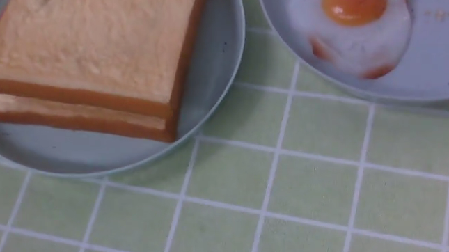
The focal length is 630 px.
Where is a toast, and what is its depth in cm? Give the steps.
Position in the image: (90, 44)
Opposite edges: (8, 3), (195, 31)
Apparent span = √((195 − 8)² + (31 − 3)²) = 189 px
Actual span ≈ 11.3 cm
Distance from the camera = focal length × actual span / apparent span = 630 × 11.3 / 189 = 37.7 cm
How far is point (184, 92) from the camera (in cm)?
38.4
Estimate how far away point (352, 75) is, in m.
0.370
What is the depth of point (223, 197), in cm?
35.8
